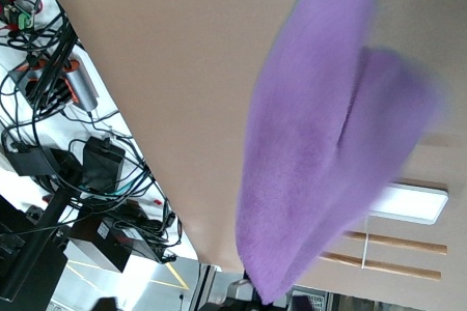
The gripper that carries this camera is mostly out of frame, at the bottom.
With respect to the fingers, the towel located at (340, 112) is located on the right.
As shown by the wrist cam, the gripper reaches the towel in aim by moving up.
